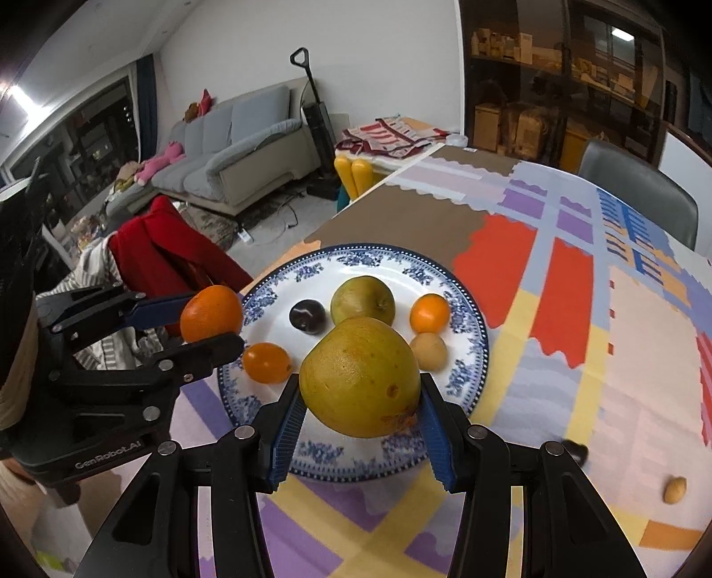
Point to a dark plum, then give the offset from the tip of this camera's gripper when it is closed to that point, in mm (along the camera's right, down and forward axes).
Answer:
(307, 315), offset (-42, -30, 83)

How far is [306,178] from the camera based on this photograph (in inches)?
81.37

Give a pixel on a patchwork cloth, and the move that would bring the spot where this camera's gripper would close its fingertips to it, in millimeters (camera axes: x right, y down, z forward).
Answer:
[579, 311], offset (213, -31, 77)

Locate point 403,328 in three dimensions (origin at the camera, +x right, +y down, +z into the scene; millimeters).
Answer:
(34, 17, 218)

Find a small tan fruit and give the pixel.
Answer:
[675,489]

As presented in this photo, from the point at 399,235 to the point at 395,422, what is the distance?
24.6 cm

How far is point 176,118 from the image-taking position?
2.596m

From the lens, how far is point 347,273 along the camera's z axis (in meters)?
0.263

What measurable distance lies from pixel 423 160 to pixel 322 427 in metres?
0.474

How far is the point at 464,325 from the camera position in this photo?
0.205 m

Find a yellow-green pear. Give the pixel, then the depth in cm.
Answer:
(359,376), 9.0 cm

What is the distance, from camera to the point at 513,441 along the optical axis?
0.495 ft

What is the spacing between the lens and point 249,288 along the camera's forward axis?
270mm

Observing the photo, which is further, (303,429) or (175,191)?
(175,191)

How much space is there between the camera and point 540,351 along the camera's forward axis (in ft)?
0.622

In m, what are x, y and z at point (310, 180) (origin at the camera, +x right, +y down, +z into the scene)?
(-0.405, -1.024, 2.036)

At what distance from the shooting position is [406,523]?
0.425ft

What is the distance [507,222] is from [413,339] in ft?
0.738

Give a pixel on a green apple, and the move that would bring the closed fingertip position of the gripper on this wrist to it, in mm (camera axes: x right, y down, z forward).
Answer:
[363,299], offset (1, -41, 61)

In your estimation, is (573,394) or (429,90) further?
(429,90)

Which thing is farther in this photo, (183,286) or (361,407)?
(183,286)

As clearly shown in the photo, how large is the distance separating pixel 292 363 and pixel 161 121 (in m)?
4.955
